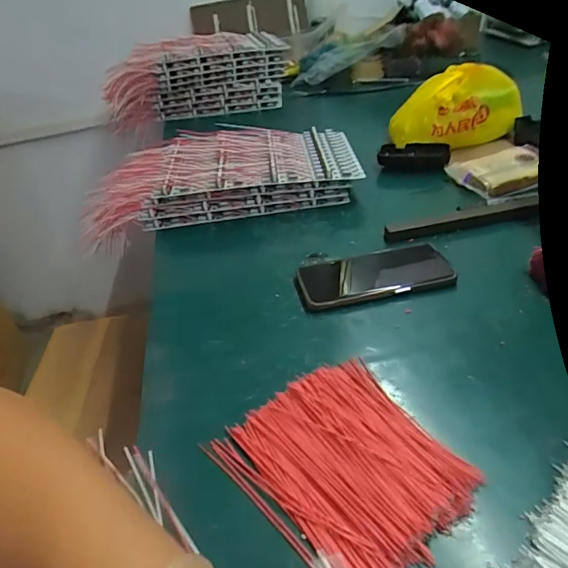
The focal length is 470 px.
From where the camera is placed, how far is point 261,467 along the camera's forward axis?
1.113 ft

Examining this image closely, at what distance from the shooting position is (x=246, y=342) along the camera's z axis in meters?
0.457

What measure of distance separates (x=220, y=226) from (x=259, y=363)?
0.947ft

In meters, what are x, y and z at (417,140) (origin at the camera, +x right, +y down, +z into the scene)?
(0.207, -0.223, 0.734)

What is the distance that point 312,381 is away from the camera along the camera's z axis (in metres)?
0.392

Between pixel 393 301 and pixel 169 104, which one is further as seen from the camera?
pixel 169 104

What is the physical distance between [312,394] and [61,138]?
1.085 metres

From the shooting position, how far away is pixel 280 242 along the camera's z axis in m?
0.601

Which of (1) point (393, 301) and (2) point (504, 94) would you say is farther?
(2) point (504, 94)

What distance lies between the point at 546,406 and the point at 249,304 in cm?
29.0

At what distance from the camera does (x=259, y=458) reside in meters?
0.344

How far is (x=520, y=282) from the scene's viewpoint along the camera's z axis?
0.488 meters

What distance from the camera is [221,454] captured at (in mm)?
357

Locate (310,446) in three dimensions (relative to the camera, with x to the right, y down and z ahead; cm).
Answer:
(1.9, 11.7, 34.1)

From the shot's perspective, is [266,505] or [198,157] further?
[198,157]

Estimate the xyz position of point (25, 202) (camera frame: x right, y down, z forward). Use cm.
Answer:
(-73.6, -23.1, 134.7)

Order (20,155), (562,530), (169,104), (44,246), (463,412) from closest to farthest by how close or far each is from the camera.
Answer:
1. (562,530)
2. (463,412)
3. (169,104)
4. (20,155)
5. (44,246)

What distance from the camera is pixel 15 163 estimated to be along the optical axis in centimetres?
125.2

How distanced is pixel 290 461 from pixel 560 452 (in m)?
0.191

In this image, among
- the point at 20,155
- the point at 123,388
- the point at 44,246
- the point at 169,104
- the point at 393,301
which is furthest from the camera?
the point at 44,246

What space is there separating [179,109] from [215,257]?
1.783 ft

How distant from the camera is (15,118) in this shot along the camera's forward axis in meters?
1.123

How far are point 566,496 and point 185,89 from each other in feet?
3.227
